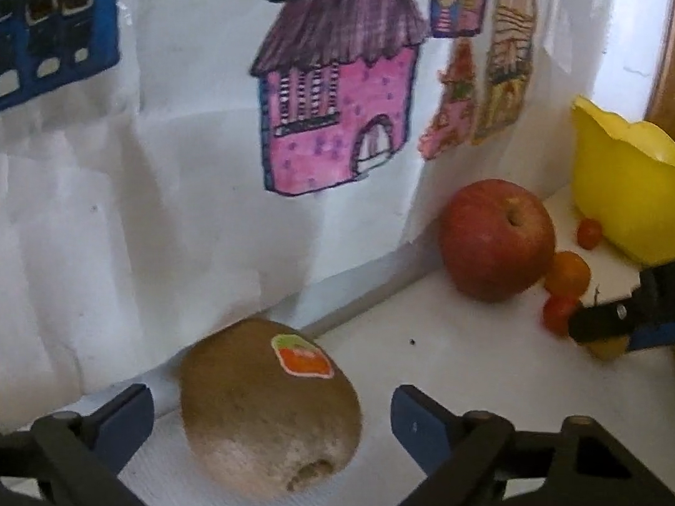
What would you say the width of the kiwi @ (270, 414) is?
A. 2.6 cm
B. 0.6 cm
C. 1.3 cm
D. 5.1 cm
D

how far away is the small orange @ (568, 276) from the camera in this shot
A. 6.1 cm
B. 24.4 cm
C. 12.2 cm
B

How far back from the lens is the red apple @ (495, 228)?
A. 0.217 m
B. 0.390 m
A

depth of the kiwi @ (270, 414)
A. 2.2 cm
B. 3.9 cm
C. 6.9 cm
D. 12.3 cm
D

